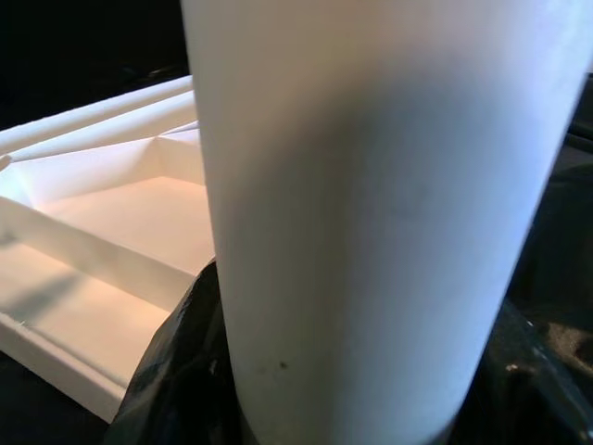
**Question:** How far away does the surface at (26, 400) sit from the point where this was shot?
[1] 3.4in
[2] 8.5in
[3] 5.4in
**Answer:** 3

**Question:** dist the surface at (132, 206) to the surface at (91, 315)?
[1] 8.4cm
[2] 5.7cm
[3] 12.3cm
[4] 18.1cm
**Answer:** 1

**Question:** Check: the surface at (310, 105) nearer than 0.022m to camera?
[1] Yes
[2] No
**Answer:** 2

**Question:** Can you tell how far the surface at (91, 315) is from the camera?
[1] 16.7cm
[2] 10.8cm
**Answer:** 1

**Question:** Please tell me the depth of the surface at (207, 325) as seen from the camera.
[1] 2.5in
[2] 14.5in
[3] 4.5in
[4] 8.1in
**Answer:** 1

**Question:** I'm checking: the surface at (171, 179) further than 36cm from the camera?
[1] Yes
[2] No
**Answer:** 2

